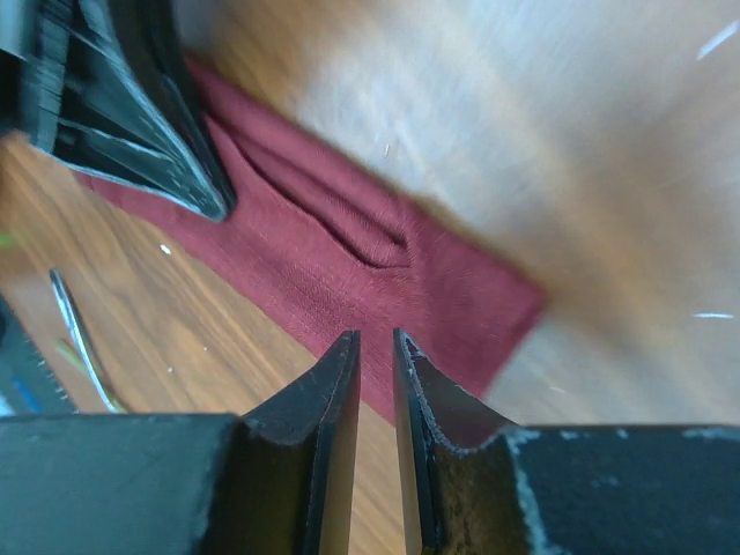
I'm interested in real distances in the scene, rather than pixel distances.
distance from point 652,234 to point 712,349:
45 mm.
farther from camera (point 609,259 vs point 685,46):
Point 609,259.
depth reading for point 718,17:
131 mm.
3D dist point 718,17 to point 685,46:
10 mm.
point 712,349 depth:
153 mm.
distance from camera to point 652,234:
153 mm.
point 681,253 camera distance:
150 mm.
